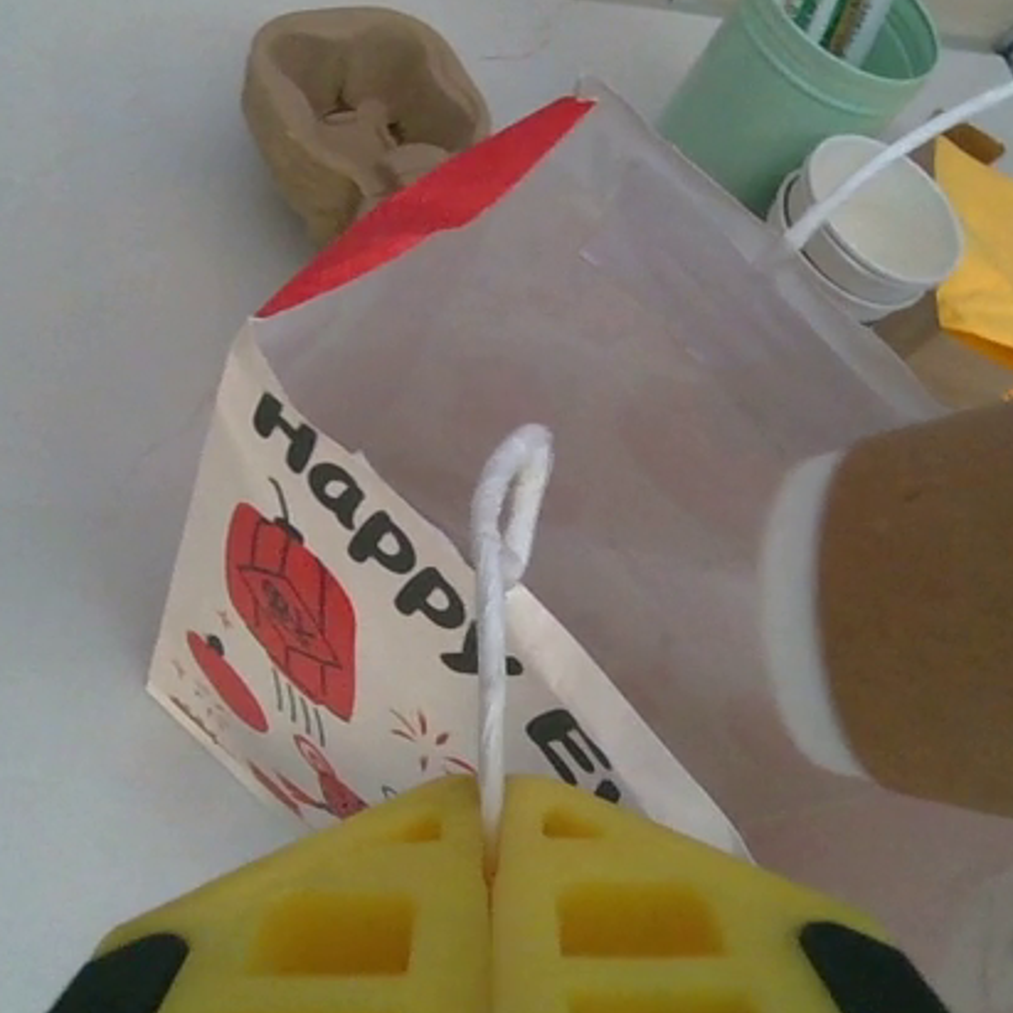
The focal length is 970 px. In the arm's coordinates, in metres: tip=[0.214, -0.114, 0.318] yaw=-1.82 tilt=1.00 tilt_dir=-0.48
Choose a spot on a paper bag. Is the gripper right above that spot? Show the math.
Paper bag: at (565, 282)
Going straight down, the gripper lands at: (203, 959)
Gap right in the picture ~ 0.059 m
Gap up in the picture ~ 0.163 m
Picture right, in the arm's axes = (cos(yaw), sin(yaw)) = (cos(-1.82), sin(-1.82)) = (-0.247, -0.969)
Picture up, in the arm's axes = (-sin(yaw), cos(yaw)) = (0.969, -0.247)
Move = gap right * picture right + gap up * picture up = 0.059 * (-0.247, -0.969) + 0.163 * (0.969, -0.247) = (0.143, -0.097) m
Goal = tip + move = (0.214, -0.114) + (0.143, -0.097) = (0.357, -0.211) m
Length of the move = sqrt(0.143**2 + (-0.097)**2) = 0.173 m
Lined up (within 0.02 m)? 0.173 >= 0.02, so no
